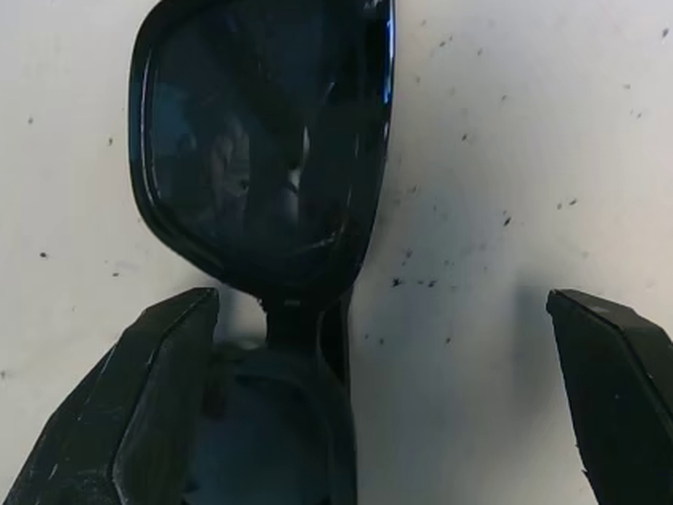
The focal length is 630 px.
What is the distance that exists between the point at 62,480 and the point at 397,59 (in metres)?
0.094

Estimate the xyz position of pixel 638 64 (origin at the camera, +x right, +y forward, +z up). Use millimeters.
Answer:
(62, 127, 38)

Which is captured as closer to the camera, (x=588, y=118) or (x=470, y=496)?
(x=588, y=118)

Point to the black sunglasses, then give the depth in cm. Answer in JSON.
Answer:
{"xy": [261, 135], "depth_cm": 11.5}

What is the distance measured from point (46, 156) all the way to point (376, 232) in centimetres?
7.0

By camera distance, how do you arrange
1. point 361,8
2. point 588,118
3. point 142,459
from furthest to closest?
point 588,118 > point 361,8 > point 142,459

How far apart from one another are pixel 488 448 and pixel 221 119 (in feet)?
0.345

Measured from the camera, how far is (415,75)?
124mm

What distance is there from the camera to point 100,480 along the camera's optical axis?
72mm

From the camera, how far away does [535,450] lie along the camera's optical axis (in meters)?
0.159

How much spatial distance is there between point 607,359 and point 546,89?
2.27 inches

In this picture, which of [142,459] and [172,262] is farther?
[172,262]

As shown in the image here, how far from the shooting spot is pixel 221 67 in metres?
0.112

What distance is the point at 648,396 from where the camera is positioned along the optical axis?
3.39 inches

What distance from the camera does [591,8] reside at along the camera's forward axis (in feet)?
0.402

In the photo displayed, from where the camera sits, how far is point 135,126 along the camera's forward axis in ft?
0.381

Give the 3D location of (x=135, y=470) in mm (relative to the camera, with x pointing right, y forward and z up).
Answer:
(-26, 79, -28)

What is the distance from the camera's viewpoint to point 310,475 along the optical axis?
133 millimetres
